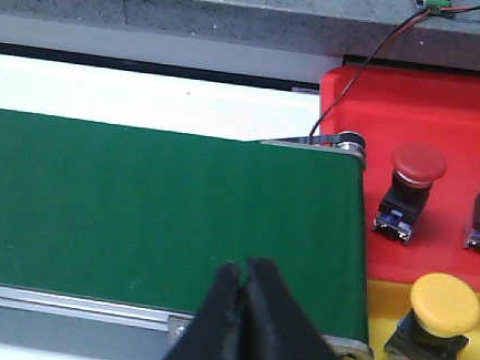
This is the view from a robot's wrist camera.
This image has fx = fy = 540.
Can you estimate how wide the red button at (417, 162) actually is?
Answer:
3.6 cm
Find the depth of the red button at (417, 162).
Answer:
38.7 cm
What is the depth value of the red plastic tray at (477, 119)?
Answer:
54.4 cm
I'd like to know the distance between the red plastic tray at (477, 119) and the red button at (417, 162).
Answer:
19.5 cm
